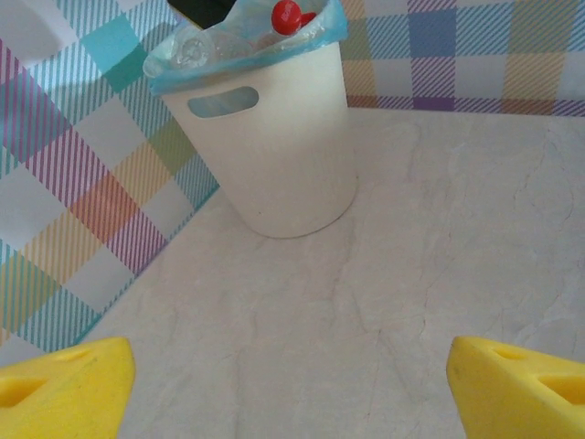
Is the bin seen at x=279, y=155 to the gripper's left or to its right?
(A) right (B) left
(B) left
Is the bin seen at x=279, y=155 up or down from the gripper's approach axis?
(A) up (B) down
(B) down
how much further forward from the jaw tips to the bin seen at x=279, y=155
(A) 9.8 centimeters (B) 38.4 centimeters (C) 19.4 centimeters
(B) 38.4 centimeters
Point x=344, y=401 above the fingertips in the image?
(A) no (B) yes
(A) no
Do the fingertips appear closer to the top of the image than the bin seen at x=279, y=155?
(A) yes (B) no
(B) no
